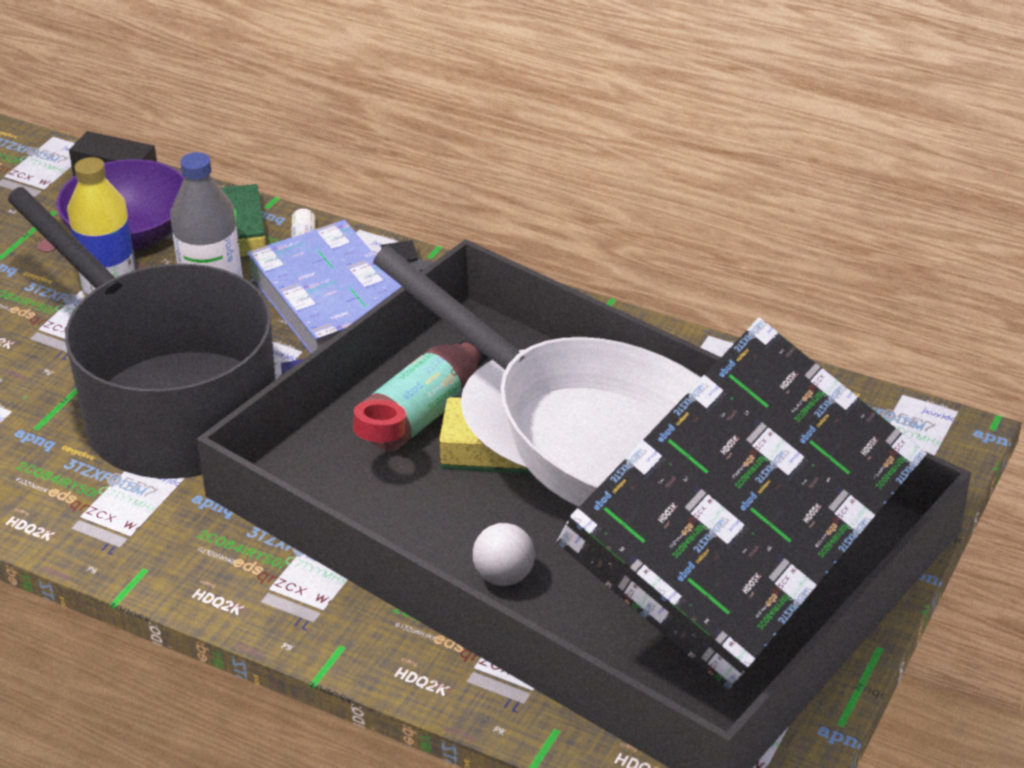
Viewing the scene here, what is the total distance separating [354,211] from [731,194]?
58.6 centimetres

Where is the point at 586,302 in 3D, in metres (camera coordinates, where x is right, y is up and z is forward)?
(0.076, 0.083, 2.095)

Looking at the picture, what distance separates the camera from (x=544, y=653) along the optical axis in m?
1.754

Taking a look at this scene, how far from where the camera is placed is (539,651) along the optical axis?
1757 mm

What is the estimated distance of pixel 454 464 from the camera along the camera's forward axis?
200.1 centimetres

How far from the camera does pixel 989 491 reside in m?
1.992

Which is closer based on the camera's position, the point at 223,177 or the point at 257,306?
the point at 257,306

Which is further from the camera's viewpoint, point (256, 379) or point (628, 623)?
point (256, 379)

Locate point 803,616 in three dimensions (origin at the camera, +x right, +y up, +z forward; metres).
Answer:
(0.262, -0.209, 1.851)

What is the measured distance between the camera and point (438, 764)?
2760mm

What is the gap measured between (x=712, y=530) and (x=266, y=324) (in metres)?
0.550

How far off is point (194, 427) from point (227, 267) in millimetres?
226

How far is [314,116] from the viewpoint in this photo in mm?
2770

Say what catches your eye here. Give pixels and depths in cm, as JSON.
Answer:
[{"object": "book", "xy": [320, 281], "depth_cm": 219.3}, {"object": "box", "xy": [740, 501], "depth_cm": 175.0}]

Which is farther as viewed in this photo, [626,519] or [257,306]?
[257,306]

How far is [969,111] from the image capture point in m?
2.288

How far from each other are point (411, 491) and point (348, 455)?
0.083m

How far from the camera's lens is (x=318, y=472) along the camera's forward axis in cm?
200.6
